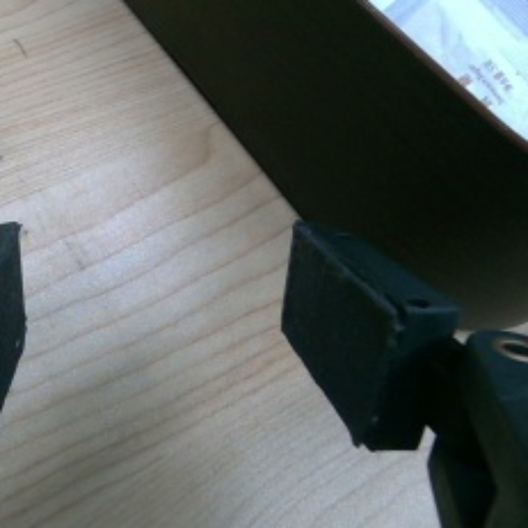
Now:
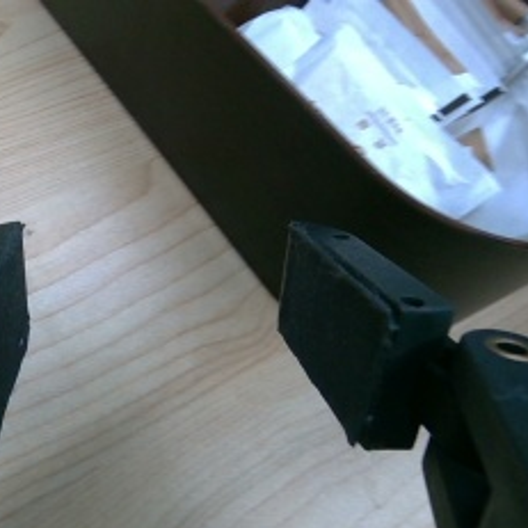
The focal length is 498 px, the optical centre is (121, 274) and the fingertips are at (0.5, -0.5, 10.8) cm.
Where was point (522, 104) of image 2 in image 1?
out of view
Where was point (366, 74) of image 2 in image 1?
[469, 23]
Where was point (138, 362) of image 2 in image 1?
[203, 343]
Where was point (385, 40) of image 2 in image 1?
out of view
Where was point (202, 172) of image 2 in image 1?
[270, 137]
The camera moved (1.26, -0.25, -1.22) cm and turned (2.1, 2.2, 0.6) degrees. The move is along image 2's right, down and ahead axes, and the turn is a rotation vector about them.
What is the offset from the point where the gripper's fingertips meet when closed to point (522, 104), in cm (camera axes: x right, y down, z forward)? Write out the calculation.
Match in image 1: out of view, so can't triangulate
Estimated depth: about 14.5 cm
Right of the camera = (x - centre x) * depth / focal length = (522 - 121) * 14.5 / 498 = 11.7 cm
Down from the camera = (y - centre y) * depth / focal length = (104 - 274) * 14.5 / 498 = -4.9 cm
Offset = (right, down, depth) - fingertips = (11.7, -4.9, 14.5) - (0.5, -0.5, 10.8) = (11.2, -4.4, 3.7) cm
Between the fingers? no
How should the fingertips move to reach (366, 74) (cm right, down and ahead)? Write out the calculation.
Match in image 1: (469, 23)
Lens distortion: small
With the camera's turn undone = (469, 23) rotated by (-2.1, -2.2, -0.6) degrees = (433, 48)
Disparity in x = 433 - 366 = 67 px
Pixels from centre = 433 - 121 = 312 px
Depth = (focal length * move right - pixels from centre * move ahead) / disparity = (498 * 1.26 - 312 * (-1.22)) / 67 = (627.48 - (-380.64)) / 67 = 1008.12 / 67 = 15.0 cm
Right of the camera = (x - centre x) * depth / focal length = (366 - 121) * 15.0 / 498 = 7.4 cm
Down from the camera = (y - centre y) * depth / focal length = (74 - 274) * 15.0 / 498 = -6.0 cm
Offset = (right, down, depth) - fingertips = (7.4, -6.0, 15.0) - (0.5, -0.5, 10.8) = (6.9, -5.5, 4.2) cm
Between the fingers? no
